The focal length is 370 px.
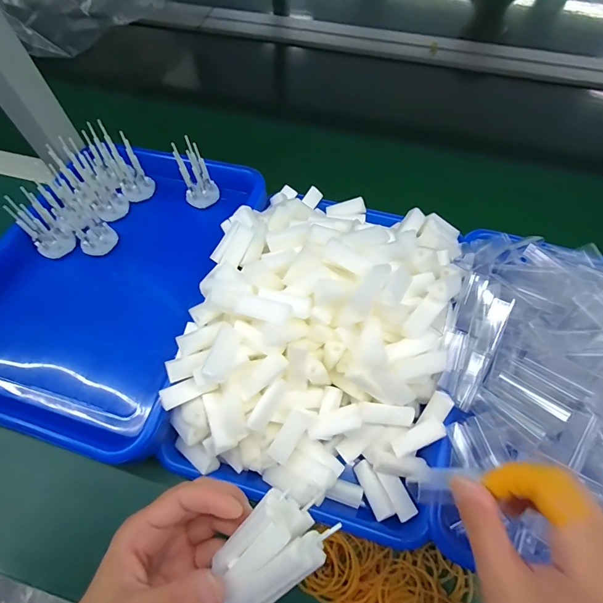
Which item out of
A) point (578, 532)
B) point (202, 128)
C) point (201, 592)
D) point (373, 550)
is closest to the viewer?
point (578, 532)

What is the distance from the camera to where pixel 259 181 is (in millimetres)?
423

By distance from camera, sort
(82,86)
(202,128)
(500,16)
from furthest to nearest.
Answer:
1. (500,16)
2. (202,128)
3. (82,86)

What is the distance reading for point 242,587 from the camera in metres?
0.203

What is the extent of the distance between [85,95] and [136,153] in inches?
23.01

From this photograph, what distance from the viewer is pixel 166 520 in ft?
0.762

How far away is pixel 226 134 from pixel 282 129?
254 millimetres

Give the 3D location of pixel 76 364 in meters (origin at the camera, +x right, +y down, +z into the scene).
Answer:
(-0.289, 0.081, 0.468)

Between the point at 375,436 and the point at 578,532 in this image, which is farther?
the point at 375,436

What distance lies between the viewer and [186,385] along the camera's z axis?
30.1cm

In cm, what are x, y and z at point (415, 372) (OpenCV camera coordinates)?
(9.5, 5.9, 30.4)

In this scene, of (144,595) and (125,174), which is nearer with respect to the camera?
(144,595)

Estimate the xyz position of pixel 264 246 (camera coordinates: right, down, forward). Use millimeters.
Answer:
(-37, -55, 362)

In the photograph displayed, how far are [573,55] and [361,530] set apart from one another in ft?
7.134

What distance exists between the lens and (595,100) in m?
1.679

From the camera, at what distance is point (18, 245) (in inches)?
15.38

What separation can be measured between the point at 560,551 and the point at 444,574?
0.513ft

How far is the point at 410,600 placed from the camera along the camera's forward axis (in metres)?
0.279

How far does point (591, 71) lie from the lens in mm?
1619

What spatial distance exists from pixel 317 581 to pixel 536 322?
290 mm

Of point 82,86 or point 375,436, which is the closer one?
point 375,436

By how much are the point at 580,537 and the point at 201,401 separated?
0.252m

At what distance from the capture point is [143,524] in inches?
9.03
